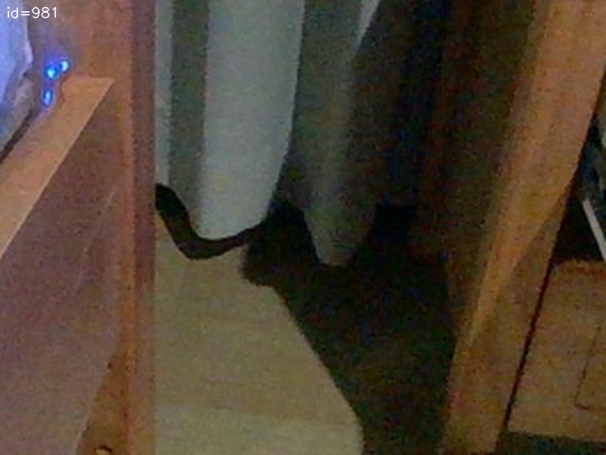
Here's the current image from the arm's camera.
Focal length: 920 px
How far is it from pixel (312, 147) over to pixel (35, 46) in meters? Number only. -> 0.540
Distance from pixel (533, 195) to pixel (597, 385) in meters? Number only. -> 0.157
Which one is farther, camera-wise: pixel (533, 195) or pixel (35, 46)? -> pixel (533, 195)
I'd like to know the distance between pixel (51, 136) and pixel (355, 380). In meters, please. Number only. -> 0.529
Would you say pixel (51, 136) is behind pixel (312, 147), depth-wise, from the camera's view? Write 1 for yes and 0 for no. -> 0
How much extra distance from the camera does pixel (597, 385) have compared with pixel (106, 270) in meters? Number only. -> 0.187
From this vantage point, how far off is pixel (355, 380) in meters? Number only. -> 0.842
